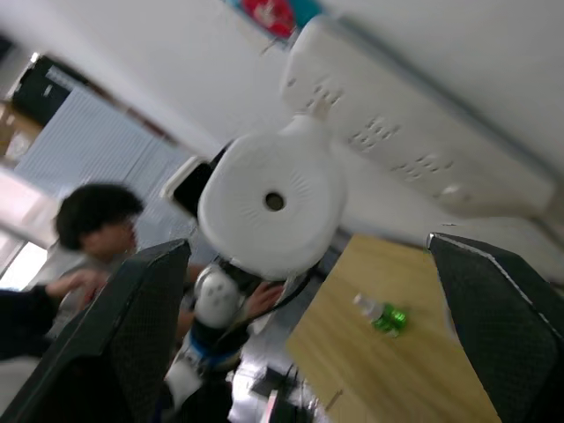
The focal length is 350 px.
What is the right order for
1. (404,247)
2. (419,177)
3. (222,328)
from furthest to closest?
(404,247) > (222,328) > (419,177)

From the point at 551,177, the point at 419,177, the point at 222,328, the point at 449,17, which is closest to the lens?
the point at 449,17

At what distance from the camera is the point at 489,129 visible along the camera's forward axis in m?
0.188

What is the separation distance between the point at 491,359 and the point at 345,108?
0.169 metres

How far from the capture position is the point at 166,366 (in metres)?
0.083

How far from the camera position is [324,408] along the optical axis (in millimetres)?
522

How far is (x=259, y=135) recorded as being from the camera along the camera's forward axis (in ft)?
0.485

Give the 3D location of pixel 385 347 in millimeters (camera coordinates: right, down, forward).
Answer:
(151, 198, 491)

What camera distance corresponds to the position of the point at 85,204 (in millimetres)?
921

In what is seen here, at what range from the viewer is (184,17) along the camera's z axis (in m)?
0.281

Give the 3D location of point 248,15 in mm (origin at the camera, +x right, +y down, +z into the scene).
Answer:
(-21, -128, 224)

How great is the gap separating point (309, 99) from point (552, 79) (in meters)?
0.128

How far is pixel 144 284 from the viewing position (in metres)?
0.072

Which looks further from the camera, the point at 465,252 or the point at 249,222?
the point at 249,222

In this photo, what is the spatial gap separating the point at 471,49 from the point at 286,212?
0.352 feet

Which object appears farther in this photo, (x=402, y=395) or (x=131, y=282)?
(x=402, y=395)

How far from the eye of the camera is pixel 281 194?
15.0cm

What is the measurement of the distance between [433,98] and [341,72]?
0.169 feet

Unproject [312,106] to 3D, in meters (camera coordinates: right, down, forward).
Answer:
(0.021, -0.070, 0.231)

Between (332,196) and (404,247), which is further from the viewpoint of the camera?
(404,247)

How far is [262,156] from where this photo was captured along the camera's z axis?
0.148 metres

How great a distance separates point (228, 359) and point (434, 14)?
36.6 centimetres

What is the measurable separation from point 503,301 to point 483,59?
0.123 meters
